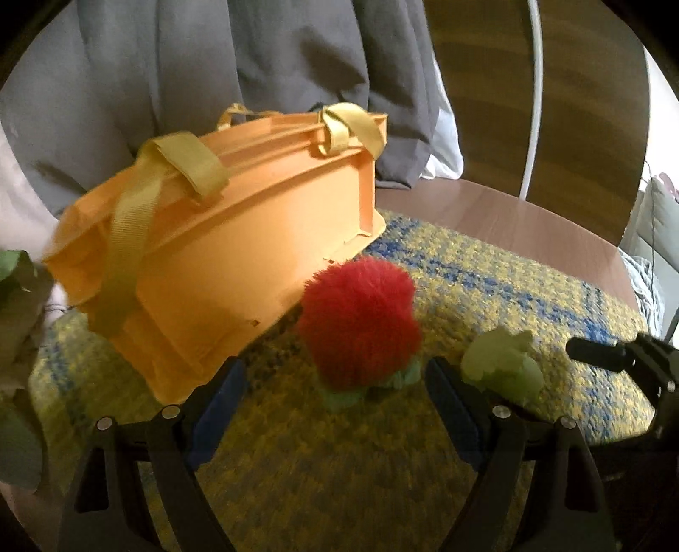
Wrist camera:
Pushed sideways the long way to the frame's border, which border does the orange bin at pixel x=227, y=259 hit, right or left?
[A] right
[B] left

A

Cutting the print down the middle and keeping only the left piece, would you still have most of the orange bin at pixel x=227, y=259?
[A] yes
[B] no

A

